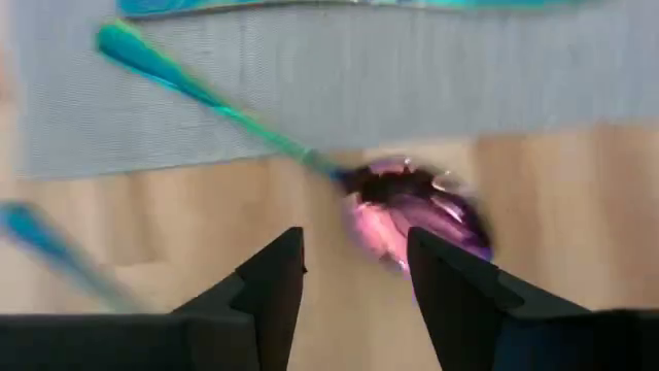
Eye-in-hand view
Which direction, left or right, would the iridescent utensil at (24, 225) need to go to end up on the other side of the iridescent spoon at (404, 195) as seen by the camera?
Right

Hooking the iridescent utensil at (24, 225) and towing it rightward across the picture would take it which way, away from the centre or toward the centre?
Toward the centre

